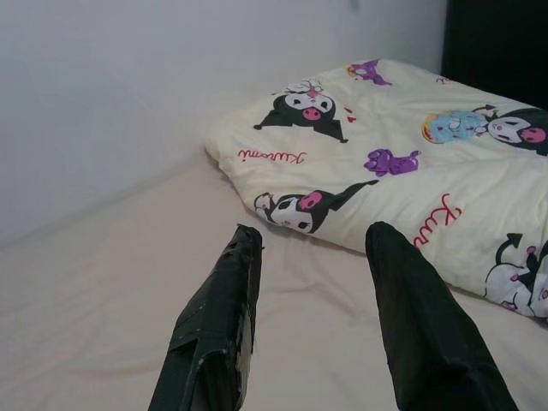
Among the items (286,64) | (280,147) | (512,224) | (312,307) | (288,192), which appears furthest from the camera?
(286,64)

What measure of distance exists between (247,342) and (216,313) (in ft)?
0.046

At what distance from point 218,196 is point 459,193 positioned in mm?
482

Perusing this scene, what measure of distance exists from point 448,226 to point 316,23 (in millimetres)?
672

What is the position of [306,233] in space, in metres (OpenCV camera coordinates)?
(0.051, 0.049, 0.617)

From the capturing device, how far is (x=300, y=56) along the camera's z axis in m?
0.940

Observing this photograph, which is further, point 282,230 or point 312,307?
point 282,230

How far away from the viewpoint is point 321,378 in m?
0.452

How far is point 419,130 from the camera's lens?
0.763 metres

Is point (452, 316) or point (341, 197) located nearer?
point (452, 316)

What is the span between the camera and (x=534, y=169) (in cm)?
50.6

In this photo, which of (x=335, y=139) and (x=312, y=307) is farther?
(x=335, y=139)

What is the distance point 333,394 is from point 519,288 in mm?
277

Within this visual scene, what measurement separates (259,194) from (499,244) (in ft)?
1.313

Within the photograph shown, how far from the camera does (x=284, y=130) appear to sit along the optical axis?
0.812 meters

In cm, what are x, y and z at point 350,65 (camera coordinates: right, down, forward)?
(20.3, -39.0, 97.9)

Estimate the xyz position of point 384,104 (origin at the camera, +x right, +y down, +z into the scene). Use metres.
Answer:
(0.262, -0.249, 0.865)

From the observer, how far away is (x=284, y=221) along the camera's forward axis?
0.622m

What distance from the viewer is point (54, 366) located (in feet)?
1.766

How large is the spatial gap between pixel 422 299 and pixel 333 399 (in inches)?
16.70

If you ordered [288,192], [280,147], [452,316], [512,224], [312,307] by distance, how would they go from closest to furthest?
[452,316], [512,224], [312,307], [288,192], [280,147]

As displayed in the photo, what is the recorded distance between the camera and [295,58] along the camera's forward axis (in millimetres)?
936

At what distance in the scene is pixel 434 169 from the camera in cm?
56.1
